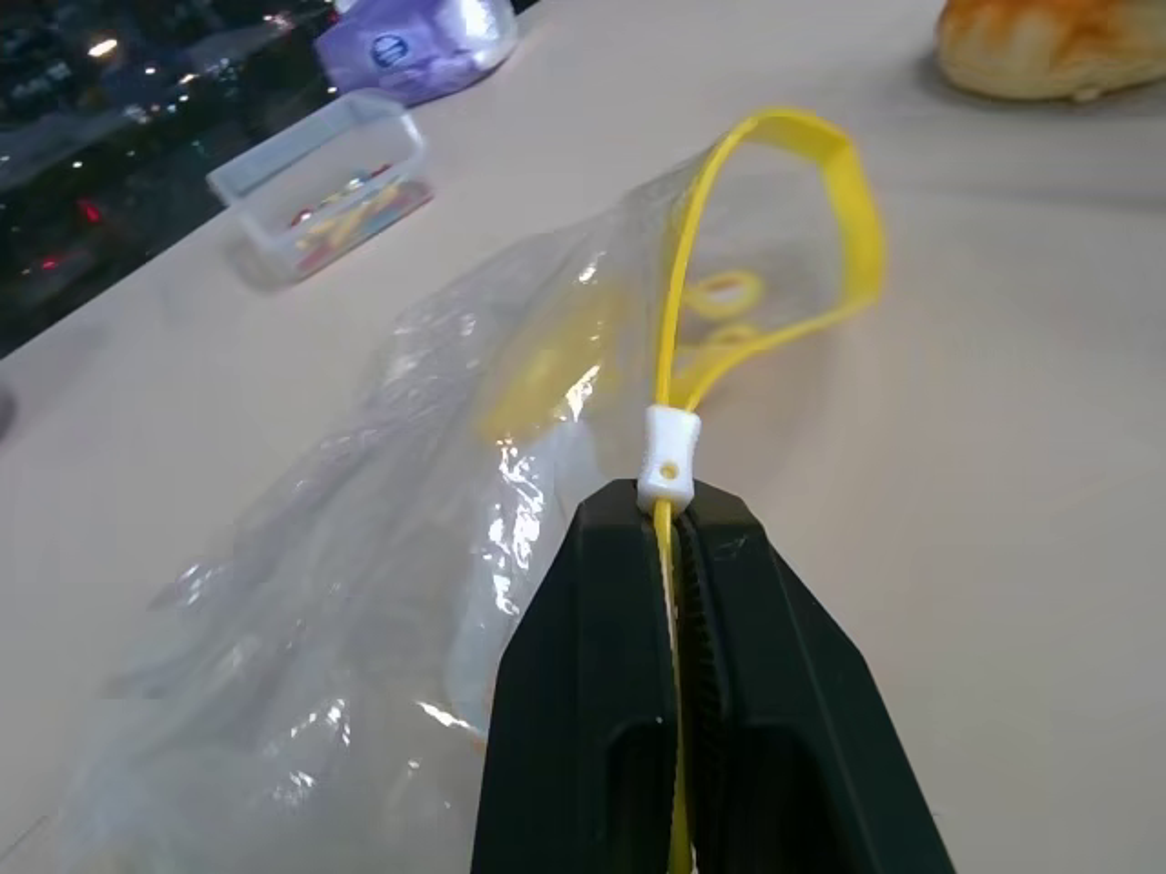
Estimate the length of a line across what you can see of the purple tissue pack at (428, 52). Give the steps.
Real span ~ 13.1 cm
Endpoints: (317, 52), (509, 52)
Apparent span = 509 - 317 = 192 px
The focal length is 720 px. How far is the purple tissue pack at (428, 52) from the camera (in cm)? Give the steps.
Distance = focal length * real span / apparent span = 720 * 13.1 / 192 = 49.1 cm
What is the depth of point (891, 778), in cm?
5.7
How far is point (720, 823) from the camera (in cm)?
6.4
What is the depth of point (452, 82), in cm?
48.0
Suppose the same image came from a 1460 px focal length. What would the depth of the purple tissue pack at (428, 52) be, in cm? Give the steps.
Distance = focal length * real span / apparent span = 1460 * 13.1 / 192 = 99.6 cm
